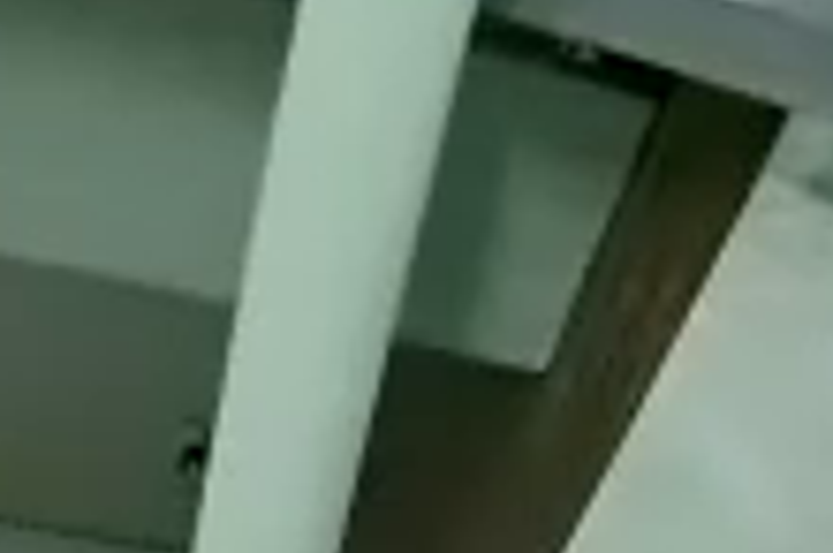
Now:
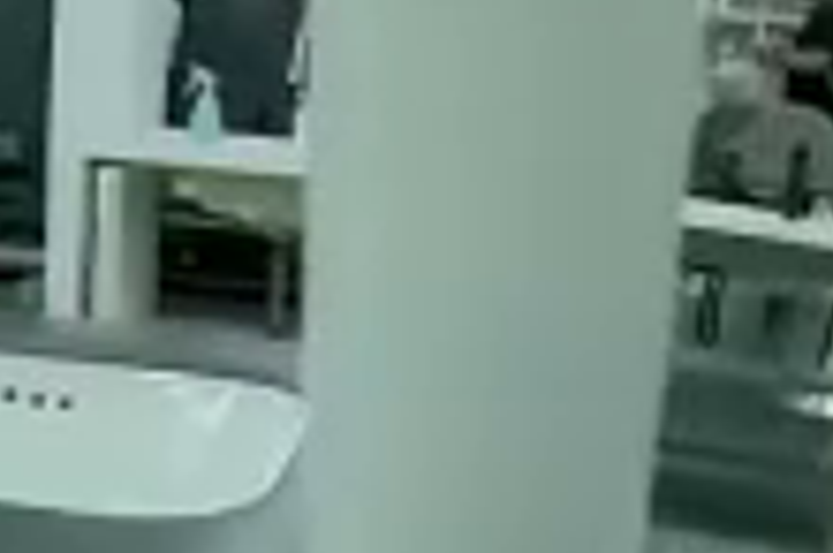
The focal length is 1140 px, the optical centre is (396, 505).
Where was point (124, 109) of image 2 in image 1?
out of view
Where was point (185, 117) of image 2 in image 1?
out of view
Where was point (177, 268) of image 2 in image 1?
out of view
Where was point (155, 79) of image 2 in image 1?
out of view
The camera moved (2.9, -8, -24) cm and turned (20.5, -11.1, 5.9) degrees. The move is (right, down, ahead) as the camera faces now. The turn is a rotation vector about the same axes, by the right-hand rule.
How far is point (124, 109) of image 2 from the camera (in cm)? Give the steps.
Match in image 1: out of view, so can't triangulate
Estimated depth ≈ 271.6 cm
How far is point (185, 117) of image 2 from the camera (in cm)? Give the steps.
Match in image 1: out of view, so can't triangulate
Estimated depth ≈ 288.8 cm
